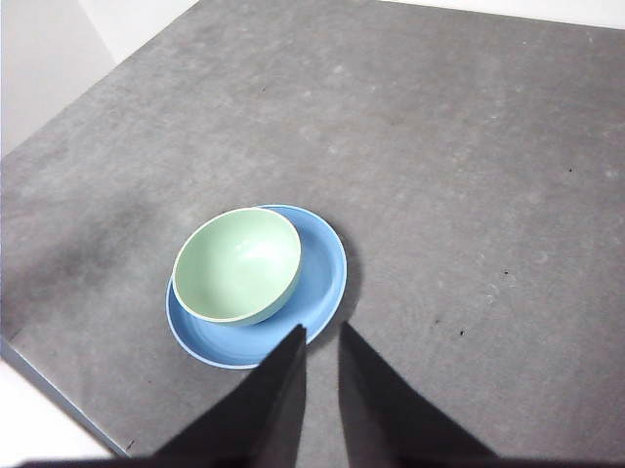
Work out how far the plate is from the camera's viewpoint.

approximately 48.4 cm

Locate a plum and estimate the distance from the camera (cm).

not in view

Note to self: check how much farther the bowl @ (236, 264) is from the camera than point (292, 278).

approximately 7.6 cm

